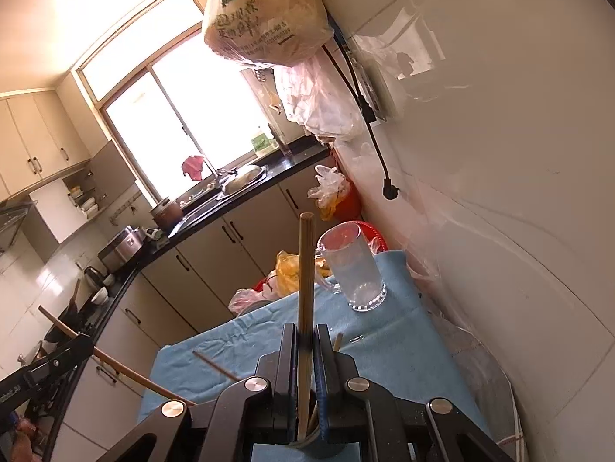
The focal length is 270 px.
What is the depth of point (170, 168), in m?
1.864
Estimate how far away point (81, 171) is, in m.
1.594
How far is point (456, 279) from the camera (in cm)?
49.8
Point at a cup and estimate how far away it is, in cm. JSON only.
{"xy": [365, 279], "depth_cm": 46.2}
